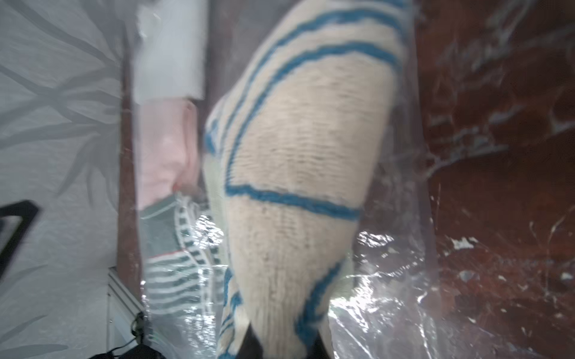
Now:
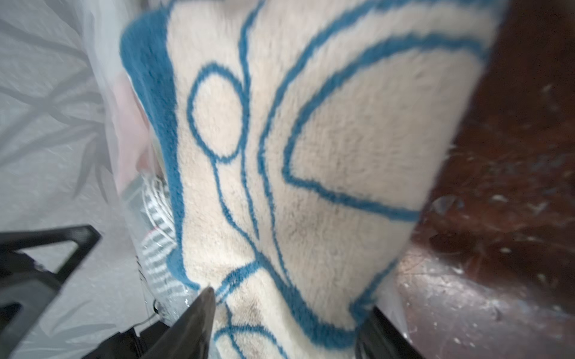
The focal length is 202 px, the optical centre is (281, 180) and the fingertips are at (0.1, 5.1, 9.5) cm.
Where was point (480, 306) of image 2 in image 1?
[485, 345]
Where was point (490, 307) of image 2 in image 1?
[491, 346]
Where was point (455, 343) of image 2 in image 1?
out of view
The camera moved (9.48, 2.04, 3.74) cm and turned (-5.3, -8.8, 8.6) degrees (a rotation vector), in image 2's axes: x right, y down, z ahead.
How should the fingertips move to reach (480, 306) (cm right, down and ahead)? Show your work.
Match in image 1: (485, 345)
Lens distortion: small
Corrected for the turn = (485, 345) rotated by (5.3, 8.8, -8.6) degrees = (567, 307)
Shift in x = 567 - 480 = 87 px
Pixels from centre = 567 - 281 = 286 px
Depth = (focal length * move right - pixels from centre * move ahead) / shift = (202 * 9.48 - 286 * 3.74) / 87 = (1914.96 - 1069.64) / 87 = 845.32 / 87 = 9.7 cm
Right of the camera ≈ 9.6 cm
Down from the camera ≈ 5.6 cm
From the fingertips = (right, down, depth) - fingertips = (9.6, 5.6, 9.7) - (0.1, 5.1, 9.5) = (9.5, 0.5, 0.2) cm
Between the fingers? no
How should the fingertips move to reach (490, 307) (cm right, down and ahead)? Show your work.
Match in image 1: (491, 346)
Lens distortion: small
Corrected for the turn = (491, 346) rotated by (5.3, 8.8, -8.6) degrees = (575, 308)
Shift in x = 575 - 490 = 85 px
Pixels from centre = 575 - 281 = 294 px
Depth = (focal length * move right - pixels from centre * move ahead) / shift = (202 * 9.48 - 294 * 3.74) / 85 = (1914.96 - 1099.56) / 85 = 815.4 / 85 = 9.6 cm
Right of the camera ≈ 10.0 cm
Down from the camera ≈ 5.6 cm
From the fingertips = (right, down, depth) - fingertips = (10.0, 5.6, 9.6) - (0.1, 5.1, 9.5) = (9.9, 0.5, 0.1) cm
Between the fingers? no
